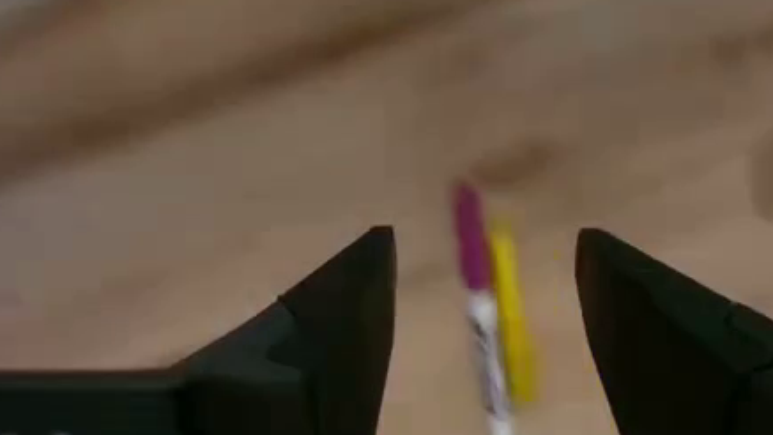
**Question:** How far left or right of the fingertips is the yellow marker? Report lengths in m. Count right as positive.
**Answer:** 0.019

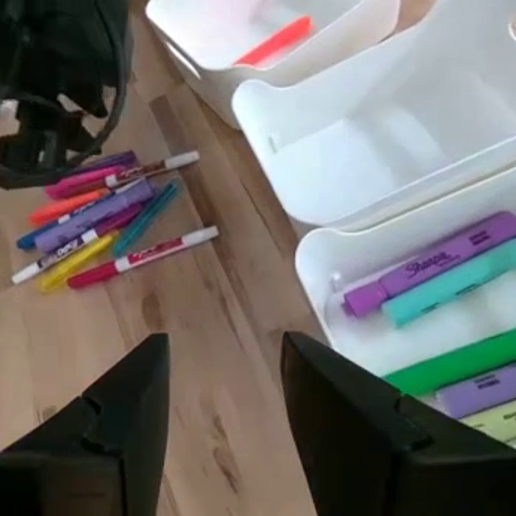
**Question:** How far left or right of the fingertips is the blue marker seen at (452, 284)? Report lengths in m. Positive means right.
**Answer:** 0.153

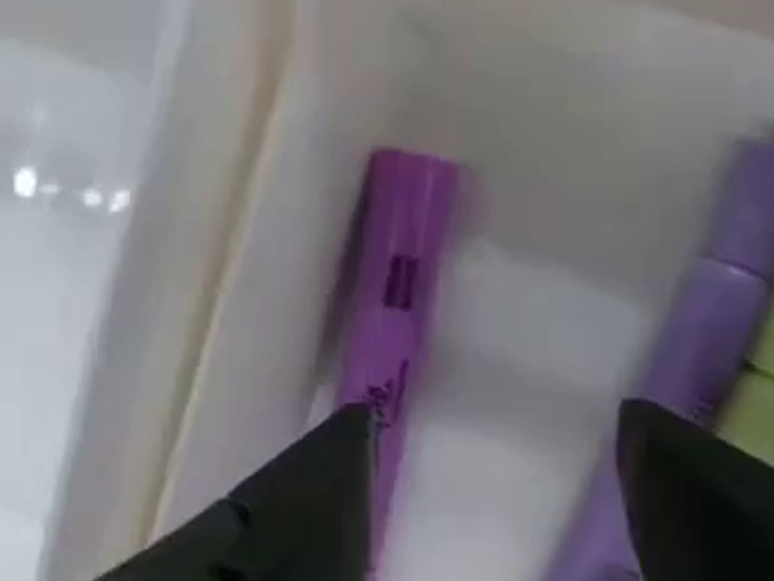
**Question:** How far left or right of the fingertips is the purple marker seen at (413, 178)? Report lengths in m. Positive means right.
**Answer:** -0.016

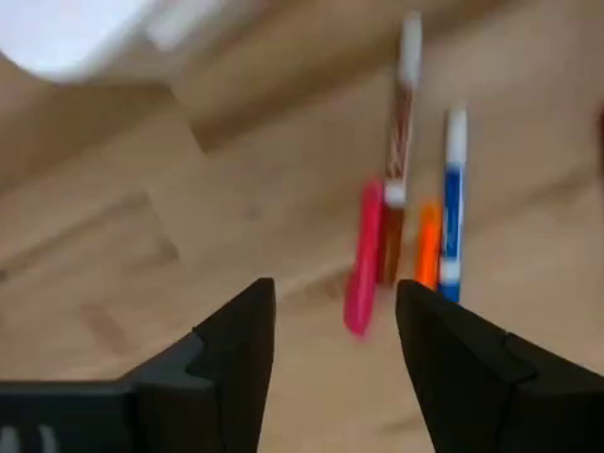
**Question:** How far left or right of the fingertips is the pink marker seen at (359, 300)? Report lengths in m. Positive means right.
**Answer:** 0.019

